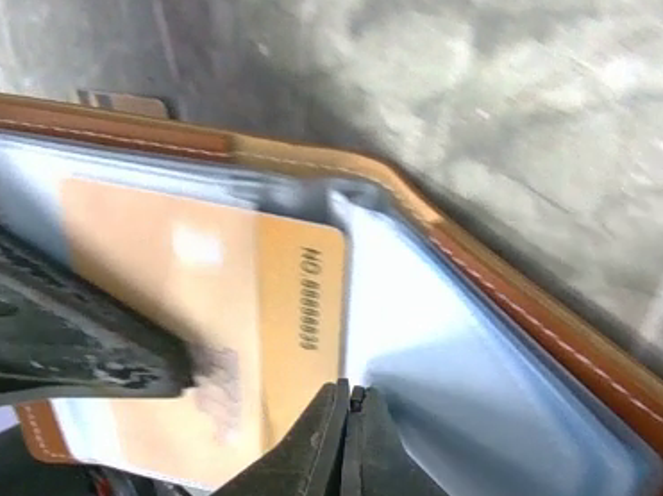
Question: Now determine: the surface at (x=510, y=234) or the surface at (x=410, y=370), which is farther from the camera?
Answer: The surface at (x=410, y=370).

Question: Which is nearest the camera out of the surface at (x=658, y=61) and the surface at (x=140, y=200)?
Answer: The surface at (x=658, y=61).

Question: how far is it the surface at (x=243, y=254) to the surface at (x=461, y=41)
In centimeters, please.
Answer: Approximately 5.5 cm.

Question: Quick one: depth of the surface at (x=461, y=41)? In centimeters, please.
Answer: Approximately 10.6 cm.

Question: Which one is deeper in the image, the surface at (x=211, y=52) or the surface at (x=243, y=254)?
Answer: The surface at (x=211, y=52).

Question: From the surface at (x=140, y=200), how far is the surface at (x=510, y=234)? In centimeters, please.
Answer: Approximately 6.6 cm.

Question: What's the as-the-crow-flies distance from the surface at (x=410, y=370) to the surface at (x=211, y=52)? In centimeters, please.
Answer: Approximately 8.1 cm.

